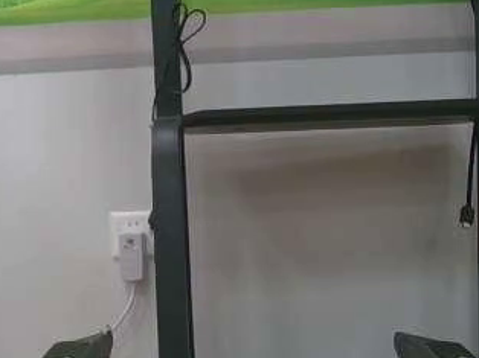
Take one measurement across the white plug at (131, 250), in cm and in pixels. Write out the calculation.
True size: about 8.4 cm
Edge pixels: (131, 233), (131, 281)
Size in the image = 281 - 233 = 48 px
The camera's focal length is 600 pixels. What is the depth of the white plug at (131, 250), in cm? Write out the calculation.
Distance = focal length * true size / size in the image = 600 * 8.4 / 48 = 105.0 cm
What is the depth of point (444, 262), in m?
1.090
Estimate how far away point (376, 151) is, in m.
1.071
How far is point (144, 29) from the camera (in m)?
1.056
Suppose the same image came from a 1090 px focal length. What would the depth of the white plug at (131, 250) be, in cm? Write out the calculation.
Distance = focal length * true size / size in the image = 1090 * 8.4 / 48 = 190.8 cm
